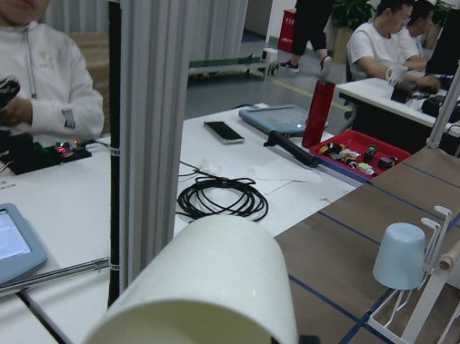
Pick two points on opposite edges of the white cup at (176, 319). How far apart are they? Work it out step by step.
True size ≈ 7.3 cm
Opposite edges: (88, 335), (291, 300)
Size in the image = √((291 − 88)² + (335 − 300)²) = 206 px
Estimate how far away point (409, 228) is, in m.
0.644
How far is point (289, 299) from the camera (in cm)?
17.0
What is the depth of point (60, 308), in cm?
69.3
